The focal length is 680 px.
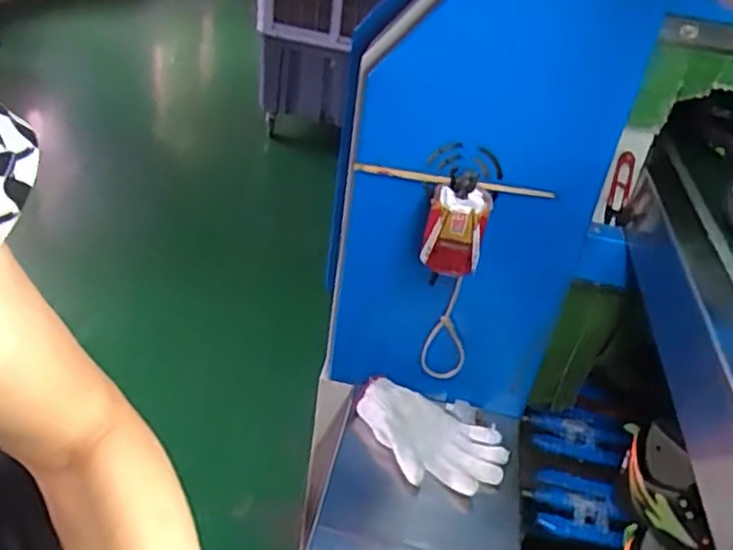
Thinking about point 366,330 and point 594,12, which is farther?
point 366,330

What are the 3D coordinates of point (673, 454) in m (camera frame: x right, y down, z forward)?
(0.361, 0.211, 0.796)

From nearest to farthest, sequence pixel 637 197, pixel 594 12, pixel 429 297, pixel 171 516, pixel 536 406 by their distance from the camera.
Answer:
1. pixel 171 516
2. pixel 594 12
3. pixel 637 197
4. pixel 429 297
5. pixel 536 406

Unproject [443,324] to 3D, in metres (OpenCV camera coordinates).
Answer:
(0.100, 0.064, 0.878)

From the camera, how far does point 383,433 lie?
0.871 meters

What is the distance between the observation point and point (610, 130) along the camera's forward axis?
2.409 feet

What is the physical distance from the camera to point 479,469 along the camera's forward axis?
84.3cm

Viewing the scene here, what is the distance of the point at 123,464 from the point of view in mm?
404

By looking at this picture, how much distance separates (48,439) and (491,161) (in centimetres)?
54.9

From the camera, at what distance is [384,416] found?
2.880 ft

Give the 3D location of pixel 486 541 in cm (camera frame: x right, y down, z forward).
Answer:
(14.7, 32.4, 82.6)

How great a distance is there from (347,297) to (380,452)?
20.8cm

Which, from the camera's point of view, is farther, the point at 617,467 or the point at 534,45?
the point at 617,467

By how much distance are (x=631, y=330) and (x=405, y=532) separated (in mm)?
436

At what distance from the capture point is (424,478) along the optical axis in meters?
0.834

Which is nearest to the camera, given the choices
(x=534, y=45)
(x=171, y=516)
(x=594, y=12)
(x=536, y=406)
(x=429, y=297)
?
(x=171, y=516)

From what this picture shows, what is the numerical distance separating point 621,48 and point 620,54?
0.033 feet

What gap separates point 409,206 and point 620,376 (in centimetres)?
46.9

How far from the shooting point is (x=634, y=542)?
27.74 inches

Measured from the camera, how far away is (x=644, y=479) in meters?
0.825

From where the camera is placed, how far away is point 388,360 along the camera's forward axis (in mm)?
934

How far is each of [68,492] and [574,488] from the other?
0.682 m
